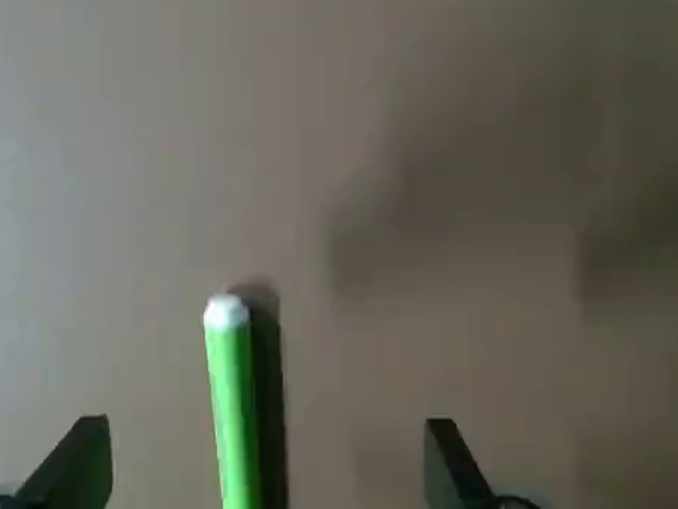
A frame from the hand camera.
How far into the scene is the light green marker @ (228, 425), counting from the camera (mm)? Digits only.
202
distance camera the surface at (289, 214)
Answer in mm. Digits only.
186
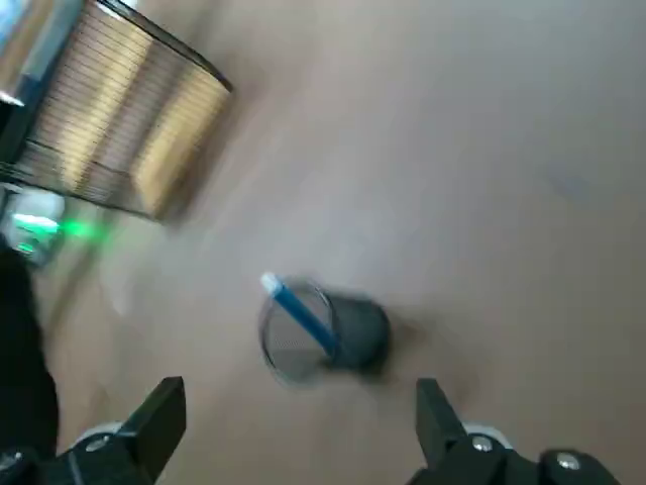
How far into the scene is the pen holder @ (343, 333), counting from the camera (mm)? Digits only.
355
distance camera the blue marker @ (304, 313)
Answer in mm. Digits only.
333
